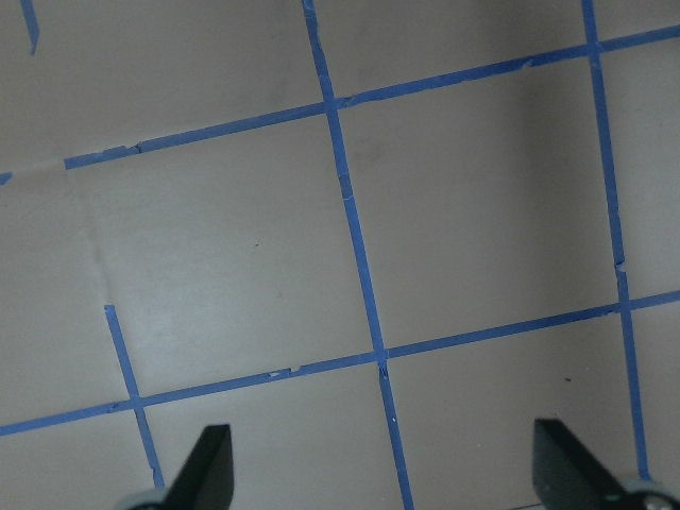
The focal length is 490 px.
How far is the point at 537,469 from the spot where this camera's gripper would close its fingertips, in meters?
0.048

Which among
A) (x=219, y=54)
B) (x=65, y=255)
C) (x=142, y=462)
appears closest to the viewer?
(x=219, y=54)

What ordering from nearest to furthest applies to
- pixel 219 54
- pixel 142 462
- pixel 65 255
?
pixel 219 54, pixel 65 255, pixel 142 462

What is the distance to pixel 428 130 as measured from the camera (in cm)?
44.6

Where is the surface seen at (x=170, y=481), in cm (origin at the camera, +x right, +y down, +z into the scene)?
(-17.5, 23.2, 50.4)

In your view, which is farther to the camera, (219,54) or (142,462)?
(142,462)

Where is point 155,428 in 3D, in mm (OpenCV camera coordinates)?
(-187, 174, 494)

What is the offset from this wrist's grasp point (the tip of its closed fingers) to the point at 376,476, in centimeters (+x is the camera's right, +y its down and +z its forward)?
(2.3, 16.7, 34.1)

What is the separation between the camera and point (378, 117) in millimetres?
445

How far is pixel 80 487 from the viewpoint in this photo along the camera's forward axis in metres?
0.505

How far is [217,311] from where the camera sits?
475mm

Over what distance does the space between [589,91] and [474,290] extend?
0.673 ft

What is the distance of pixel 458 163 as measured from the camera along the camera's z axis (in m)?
0.451

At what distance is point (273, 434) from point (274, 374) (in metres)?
0.063

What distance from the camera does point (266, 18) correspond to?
16.99 inches

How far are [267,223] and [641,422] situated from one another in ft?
1.371

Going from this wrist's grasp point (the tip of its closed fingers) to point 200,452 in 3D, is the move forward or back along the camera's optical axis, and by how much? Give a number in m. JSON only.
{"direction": "back", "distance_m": 0.032}

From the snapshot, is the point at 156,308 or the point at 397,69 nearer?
the point at 397,69

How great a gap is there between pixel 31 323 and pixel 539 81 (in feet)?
1.727

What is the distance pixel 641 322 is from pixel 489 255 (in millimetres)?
163

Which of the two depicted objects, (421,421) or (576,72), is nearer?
(576,72)

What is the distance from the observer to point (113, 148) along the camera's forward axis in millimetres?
450

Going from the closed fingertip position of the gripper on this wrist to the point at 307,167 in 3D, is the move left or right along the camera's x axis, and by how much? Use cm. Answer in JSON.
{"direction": "left", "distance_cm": 4.3}

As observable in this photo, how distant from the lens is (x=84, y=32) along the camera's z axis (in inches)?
17.12

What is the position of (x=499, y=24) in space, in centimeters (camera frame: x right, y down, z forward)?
(13.8, -20.1, 43.1)

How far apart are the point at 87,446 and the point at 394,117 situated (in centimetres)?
44.3

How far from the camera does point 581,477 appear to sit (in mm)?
114
